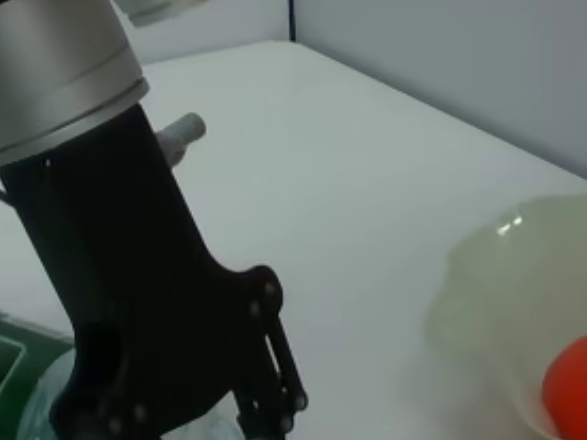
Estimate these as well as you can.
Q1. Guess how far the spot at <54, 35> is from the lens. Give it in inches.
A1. 13.4in.

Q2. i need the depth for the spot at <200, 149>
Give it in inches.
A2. 31.4in from the camera.

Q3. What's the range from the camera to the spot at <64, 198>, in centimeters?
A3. Somewhere near 34.9cm.

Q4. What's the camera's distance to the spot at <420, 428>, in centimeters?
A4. Looks like 51.2cm.

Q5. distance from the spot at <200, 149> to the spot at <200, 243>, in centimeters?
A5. approx 42.5cm

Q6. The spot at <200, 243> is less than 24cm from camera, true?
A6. No

